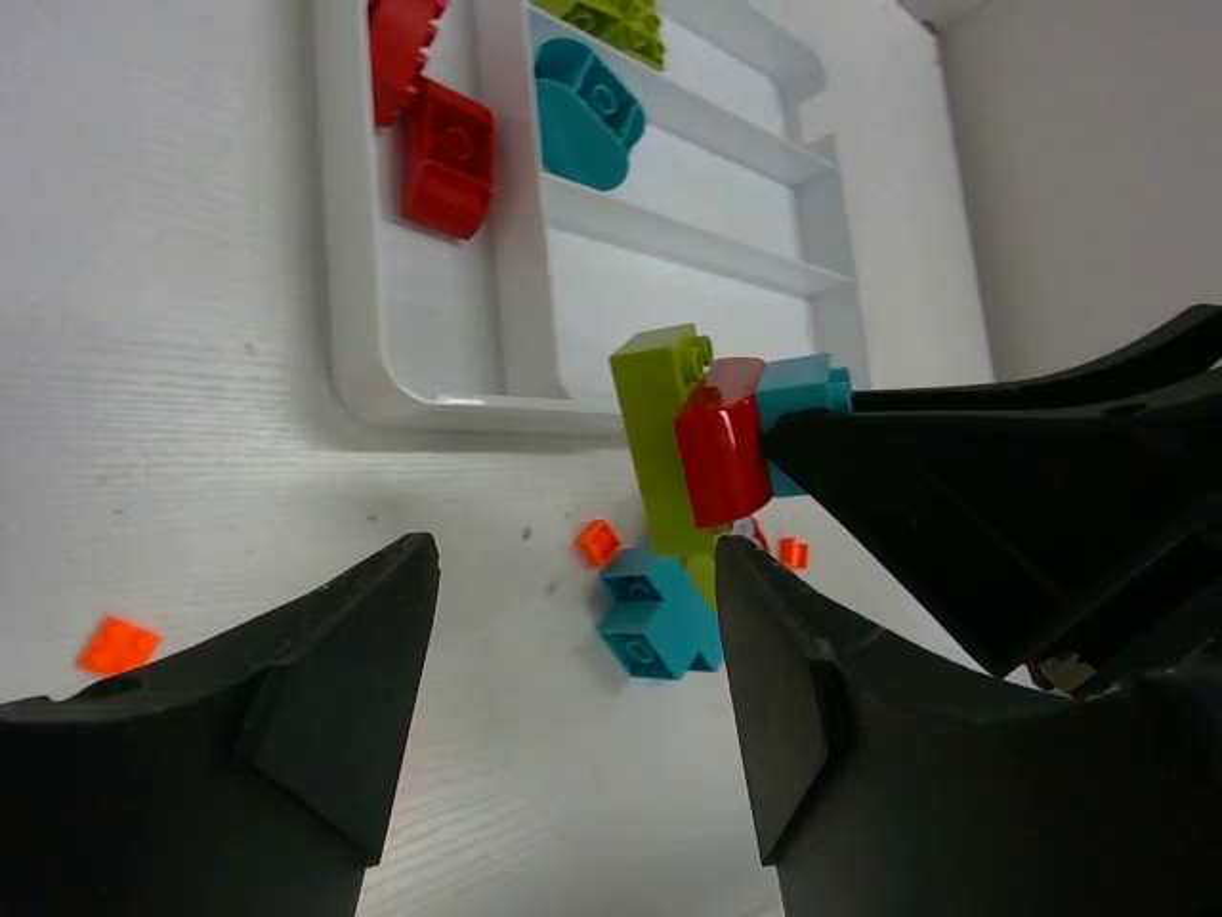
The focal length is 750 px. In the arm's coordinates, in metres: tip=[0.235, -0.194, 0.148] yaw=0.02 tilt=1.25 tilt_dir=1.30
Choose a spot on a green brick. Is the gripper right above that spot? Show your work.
Green brick: pixel (659, 363)
Going straight down, the gripper lands at: (319, 597)
Offset right in the picture ≈ 0.041 m
Offset up in the picture ≈ 0.056 m
Picture right, in the arm's axes = (cos(yaw), sin(yaw)) = (cos(0.02), sin(0.02)) = (1.000, 0.020)
Picture up, in the arm's axes = (-sin(yaw), cos(yaw)) = (-0.020, 1.000)
Move = offset right × picture right + offset up × picture up = 0.041 × (1.000, 0.020) + 0.056 × (-0.020, 1.000) = (0.040, 0.057) m
Target = tip + move = (0.235, -0.194) + (0.040, 0.057) = (0.275, -0.137) m
Length of the move = √(0.040² + 0.057²) = 0.070 m
Lined up (within 0.02 m)? 0.070 ≥ 0.02, so no
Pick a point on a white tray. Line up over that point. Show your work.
White tray: pixel (489, 333)
Going straight down, the gripper lands at: (319, 597)
Offset right in the picture ≈ 0.060 m
Offset up in the picture ≈ 0.116 m
Picture right, in the arm's axes = (cos(yaw), sin(yaw)) = (cos(0.02), sin(0.02)) = (1.000, 0.020)
Picture up, in the arm's axes = (-sin(yaw), cos(yaw)) = (-0.020, 1.000)
Move = offset right × picture right + offset up × picture up = 0.060 × (1.000, 0.020) + 0.116 × (-0.020, 1.000) = (0.058, 0.117) m
Target = tip + move = (0.235, -0.194) + (0.058, 0.117) = (0.293, -0.077) m
Length of the move = √(0.058² + 0.117²) = 0.131 m
Lined up before the move (within 0.02 m)? 0.131 ≥ 0.02, so no
